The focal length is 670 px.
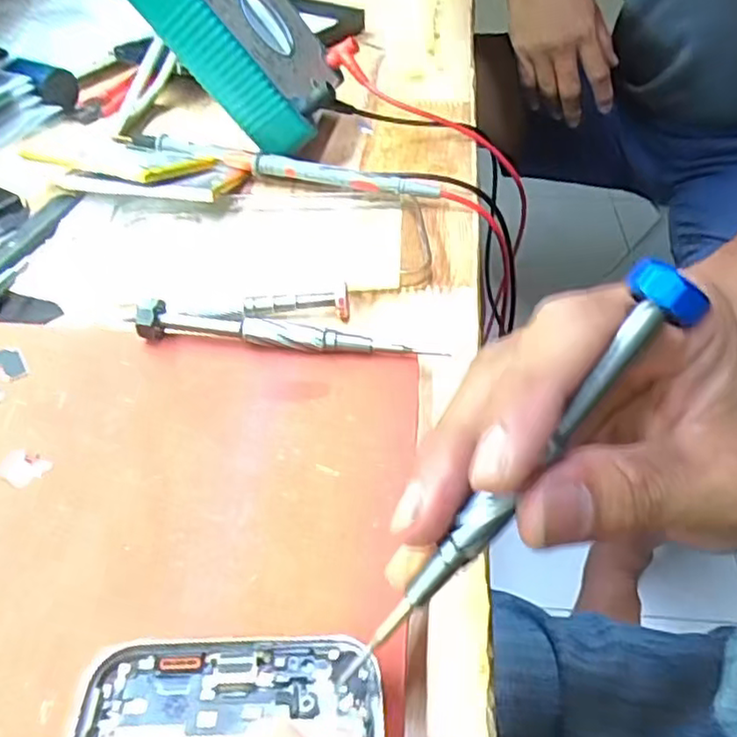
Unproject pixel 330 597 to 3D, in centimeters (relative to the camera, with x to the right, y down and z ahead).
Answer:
(-1.1, 6.7, 19.7)

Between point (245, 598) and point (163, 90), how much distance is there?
0.411m

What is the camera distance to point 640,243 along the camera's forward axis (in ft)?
4.038

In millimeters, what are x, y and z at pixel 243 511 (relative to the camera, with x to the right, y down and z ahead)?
(-41, 47, 221)

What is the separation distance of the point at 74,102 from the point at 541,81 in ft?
1.629

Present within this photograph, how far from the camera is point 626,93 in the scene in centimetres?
82.9

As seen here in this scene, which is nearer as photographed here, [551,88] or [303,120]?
[303,120]

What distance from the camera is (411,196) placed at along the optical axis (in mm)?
374

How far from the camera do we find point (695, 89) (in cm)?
78.1

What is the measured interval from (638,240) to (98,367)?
114.9 centimetres

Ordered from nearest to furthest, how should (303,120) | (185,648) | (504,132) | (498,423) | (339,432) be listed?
(498,423) < (185,648) < (339,432) < (303,120) < (504,132)

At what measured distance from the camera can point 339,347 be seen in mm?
274

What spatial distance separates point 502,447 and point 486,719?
8.9cm

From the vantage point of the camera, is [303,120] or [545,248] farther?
[545,248]

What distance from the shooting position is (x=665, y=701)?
0.301m

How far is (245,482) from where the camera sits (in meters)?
0.230

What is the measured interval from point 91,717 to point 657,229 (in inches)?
49.53

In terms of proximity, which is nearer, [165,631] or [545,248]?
[165,631]

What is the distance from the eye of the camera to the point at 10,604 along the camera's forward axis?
0.647ft

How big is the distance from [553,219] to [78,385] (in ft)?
3.240

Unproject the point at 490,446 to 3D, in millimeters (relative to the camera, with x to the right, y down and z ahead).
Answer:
(26, 17, 144)

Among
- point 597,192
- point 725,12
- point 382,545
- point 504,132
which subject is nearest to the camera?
point 382,545

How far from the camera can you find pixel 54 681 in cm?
18.1
